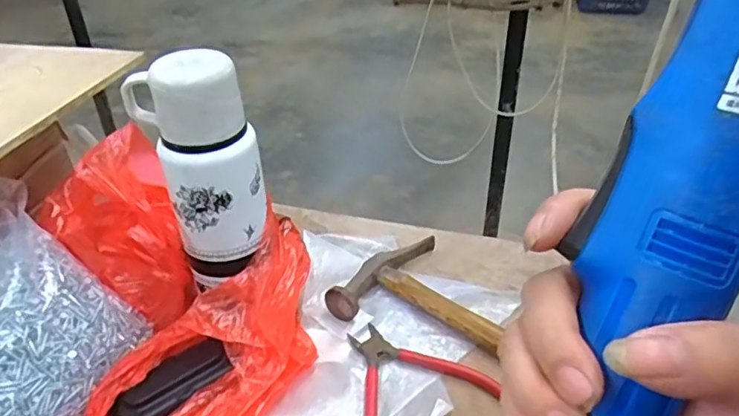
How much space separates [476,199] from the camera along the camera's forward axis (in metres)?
2.01

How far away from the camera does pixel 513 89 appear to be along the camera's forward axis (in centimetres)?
131.3

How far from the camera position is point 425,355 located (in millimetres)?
500

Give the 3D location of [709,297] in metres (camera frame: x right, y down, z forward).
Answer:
(0.096, 0.025, 0.162)

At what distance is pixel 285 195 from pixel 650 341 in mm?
1909

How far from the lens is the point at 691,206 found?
0.16 m

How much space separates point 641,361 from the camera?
6.08 inches

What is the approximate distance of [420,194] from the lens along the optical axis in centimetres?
199.6

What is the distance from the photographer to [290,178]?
6.612ft

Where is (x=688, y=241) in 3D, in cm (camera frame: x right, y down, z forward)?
(8.8, 0.9, 16.0)

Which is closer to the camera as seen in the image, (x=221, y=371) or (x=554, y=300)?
(x=554, y=300)

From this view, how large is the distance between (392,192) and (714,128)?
6.061 feet

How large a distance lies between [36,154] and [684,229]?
53.0 centimetres

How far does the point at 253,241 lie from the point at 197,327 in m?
0.08

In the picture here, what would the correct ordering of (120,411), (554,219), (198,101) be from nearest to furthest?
1. (554,219)
2. (198,101)
3. (120,411)

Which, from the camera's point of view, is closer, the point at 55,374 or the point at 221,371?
the point at 55,374

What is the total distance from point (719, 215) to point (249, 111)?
276.4 cm

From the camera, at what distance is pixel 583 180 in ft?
8.15

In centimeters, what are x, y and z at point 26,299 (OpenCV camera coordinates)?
(-25.2, 6.7, 42.2)

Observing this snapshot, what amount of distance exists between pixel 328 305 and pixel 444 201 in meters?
1.50

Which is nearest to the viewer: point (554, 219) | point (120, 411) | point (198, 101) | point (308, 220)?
point (554, 219)

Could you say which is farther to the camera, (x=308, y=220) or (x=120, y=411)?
(x=308, y=220)

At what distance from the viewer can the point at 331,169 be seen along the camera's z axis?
2.29 m
